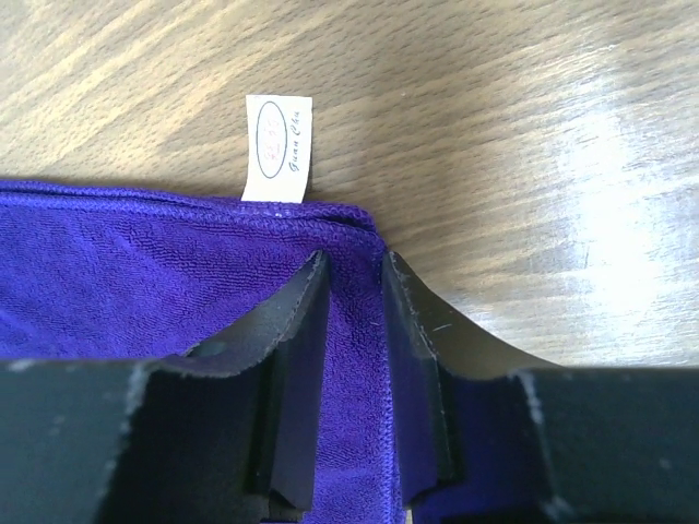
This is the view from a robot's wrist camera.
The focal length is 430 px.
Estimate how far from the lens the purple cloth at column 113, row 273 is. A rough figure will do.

0.20 metres

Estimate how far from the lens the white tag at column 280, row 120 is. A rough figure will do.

0.14 metres

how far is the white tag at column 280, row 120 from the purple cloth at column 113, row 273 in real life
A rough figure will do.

0.12 metres

